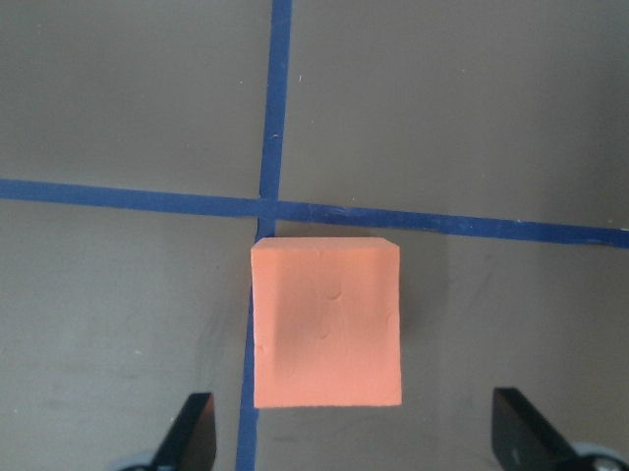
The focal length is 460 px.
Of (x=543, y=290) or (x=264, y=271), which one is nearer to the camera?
(x=264, y=271)

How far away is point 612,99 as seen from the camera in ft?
0.76

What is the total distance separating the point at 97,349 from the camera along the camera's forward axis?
0.23m

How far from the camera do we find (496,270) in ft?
0.77

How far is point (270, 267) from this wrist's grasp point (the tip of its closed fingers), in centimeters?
5.7

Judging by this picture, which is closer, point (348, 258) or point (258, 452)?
point (348, 258)

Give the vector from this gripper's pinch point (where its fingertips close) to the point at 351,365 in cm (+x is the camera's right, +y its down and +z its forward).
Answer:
(0.2, -0.8, 1.6)

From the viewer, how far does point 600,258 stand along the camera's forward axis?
23.4cm

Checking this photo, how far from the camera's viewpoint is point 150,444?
0.23 m

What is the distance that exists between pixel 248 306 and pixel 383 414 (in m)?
0.09

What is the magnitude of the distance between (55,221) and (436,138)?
0.648 feet

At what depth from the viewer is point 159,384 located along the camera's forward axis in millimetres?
234

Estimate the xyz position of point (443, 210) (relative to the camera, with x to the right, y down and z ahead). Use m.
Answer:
(0.065, -0.014, 0.232)

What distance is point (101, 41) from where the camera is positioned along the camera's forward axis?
22.9 centimetres

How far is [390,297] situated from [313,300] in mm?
30

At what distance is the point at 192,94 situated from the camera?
230 mm

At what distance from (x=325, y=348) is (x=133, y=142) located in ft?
0.47

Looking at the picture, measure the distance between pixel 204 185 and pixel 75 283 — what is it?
0.08 m

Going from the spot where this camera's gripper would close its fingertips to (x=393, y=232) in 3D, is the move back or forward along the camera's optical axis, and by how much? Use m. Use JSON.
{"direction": "forward", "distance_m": 0.072}

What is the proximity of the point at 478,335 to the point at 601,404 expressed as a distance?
0.246 ft

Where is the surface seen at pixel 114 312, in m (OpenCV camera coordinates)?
(-0.103, 0.038, 0.233)

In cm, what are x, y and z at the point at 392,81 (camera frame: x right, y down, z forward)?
(3.9, -7.8, 23.0)

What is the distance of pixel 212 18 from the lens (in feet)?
0.75

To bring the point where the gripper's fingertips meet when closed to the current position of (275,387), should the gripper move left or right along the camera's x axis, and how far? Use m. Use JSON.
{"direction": "left", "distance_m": 0.028}
